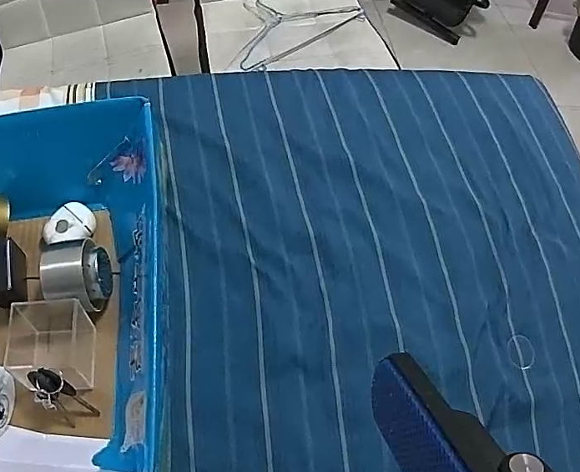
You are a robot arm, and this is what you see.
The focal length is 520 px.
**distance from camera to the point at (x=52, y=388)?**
The depth is 360 millimetres.

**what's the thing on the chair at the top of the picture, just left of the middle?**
It's a clothes hanger.

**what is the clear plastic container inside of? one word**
Box

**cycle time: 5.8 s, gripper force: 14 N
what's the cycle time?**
The cycle time is 5.8 s.

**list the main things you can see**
There's a striped blue tablecloth, a blue box holding small items, a clothes hanger, light-coloured chairs and part of a gripper.

